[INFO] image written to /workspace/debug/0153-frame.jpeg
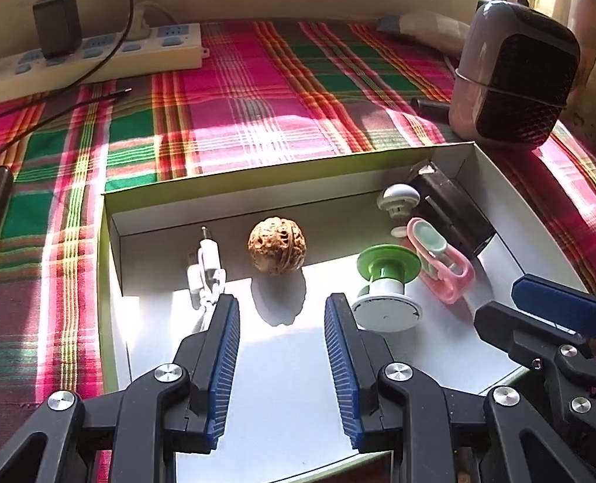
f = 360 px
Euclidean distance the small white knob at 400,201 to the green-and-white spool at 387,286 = 6 centimeters.
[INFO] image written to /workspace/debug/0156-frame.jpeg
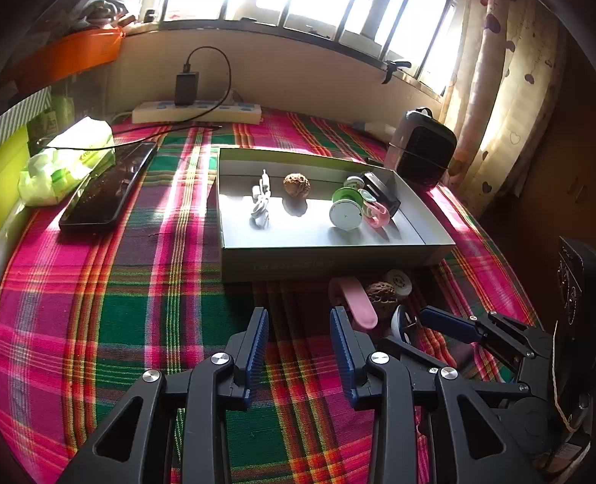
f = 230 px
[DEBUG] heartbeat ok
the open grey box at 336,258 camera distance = 17 centimeters.
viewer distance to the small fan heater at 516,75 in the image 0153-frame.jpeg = 23 centimeters.
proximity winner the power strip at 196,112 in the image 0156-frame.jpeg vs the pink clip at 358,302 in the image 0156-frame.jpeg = The pink clip.
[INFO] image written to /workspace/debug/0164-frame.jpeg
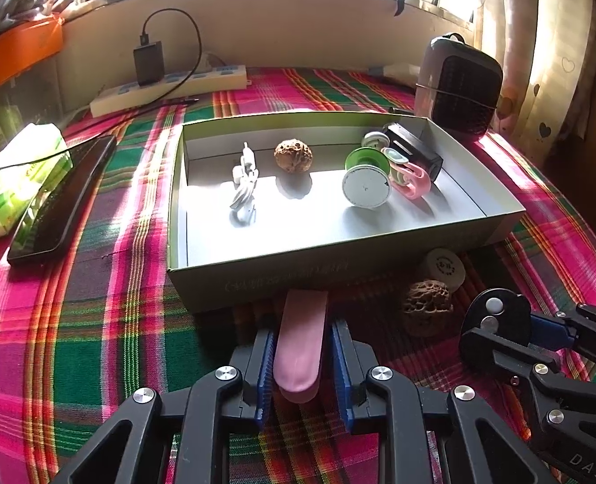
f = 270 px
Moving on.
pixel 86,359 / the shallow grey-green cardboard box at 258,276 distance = 11 centimeters.
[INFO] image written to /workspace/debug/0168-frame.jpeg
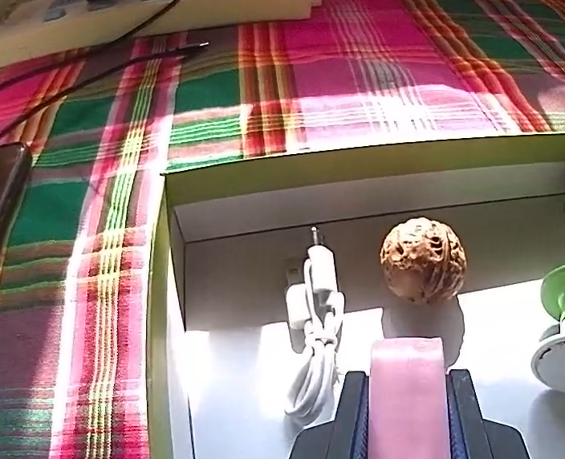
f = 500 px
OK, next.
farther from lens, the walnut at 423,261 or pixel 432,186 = Pixel 432,186.
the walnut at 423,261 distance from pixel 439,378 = 5 centimeters.
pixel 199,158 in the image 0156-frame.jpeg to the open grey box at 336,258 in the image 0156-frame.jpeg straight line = 22 centimeters.
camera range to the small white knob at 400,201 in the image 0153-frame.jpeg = 20 centimeters.
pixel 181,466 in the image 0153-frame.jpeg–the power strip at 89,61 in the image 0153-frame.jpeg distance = 34 centimeters.
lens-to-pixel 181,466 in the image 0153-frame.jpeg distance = 12 centimeters.
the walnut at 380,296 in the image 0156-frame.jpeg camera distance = 16 centimeters.
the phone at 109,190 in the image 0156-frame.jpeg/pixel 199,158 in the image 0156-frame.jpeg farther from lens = Pixel 199,158 in the image 0156-frame.jpeg.
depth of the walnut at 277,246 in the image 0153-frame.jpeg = 17 centimeters.
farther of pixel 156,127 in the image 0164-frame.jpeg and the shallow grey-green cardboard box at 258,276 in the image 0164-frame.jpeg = Pixel 156,127 in the image 0164-frame.jpeg.
